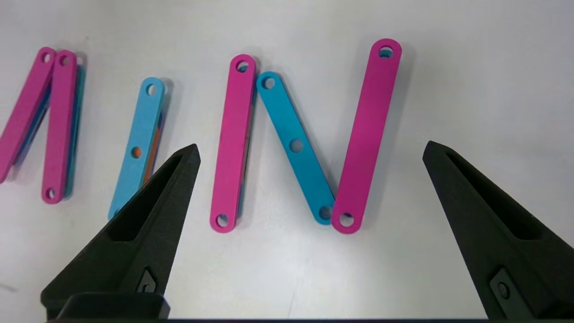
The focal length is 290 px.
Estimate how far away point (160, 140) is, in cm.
23.3
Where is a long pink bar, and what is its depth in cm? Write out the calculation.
Location: (63, 93)
Opposite edges: (53, 203), (66, 50)
Span in pixels = √((66 - 53)² + (203 - 50)²) = 154 px
Physical span ≈ 12.8 cm
Depth = focal length × physical span / span in pixels = 290 × 12.8 / 154 = 24.1 cm
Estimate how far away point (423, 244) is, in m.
0.187
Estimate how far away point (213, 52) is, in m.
0.228
